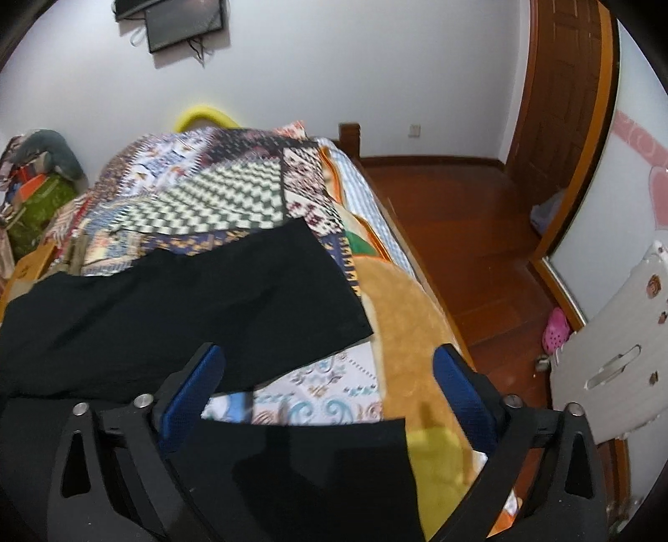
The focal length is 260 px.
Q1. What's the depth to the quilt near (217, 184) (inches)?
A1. 16.2 inches

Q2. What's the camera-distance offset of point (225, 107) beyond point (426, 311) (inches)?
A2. 32.3 inches

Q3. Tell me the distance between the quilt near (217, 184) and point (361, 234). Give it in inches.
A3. 10.6 inches

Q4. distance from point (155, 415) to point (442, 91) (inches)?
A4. 72.4 inches

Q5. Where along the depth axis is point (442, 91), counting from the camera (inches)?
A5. 46.8 inches

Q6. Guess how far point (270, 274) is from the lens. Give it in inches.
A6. 10.6 inches

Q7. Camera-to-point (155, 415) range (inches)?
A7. 2.4 inches

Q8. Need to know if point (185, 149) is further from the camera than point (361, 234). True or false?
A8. True

